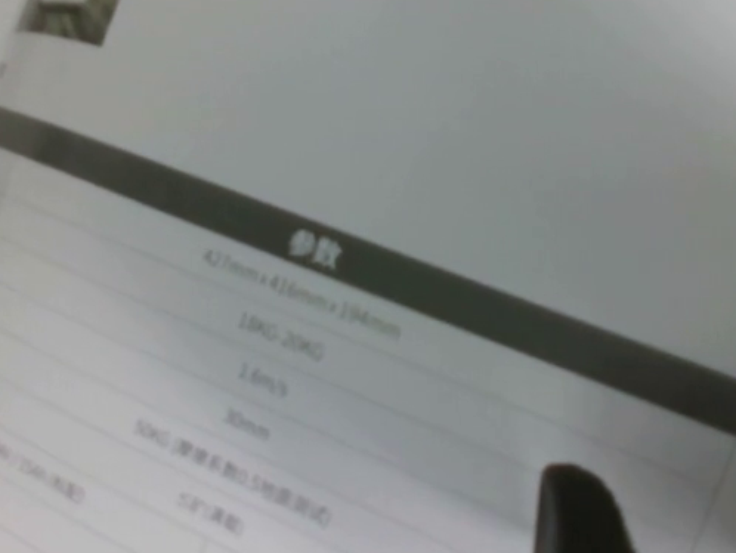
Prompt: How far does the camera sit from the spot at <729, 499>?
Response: Approximately 128 mm.

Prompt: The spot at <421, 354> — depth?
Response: Approximately 142 mm.

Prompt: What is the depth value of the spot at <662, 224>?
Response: Approximately 136 mm.

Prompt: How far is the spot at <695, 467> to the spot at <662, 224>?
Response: Approximately 36 mm.

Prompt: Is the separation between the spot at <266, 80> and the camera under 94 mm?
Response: No.

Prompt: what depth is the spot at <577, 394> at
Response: Approximately 135 mm.

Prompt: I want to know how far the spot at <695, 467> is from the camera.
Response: Approximately 129 mm.

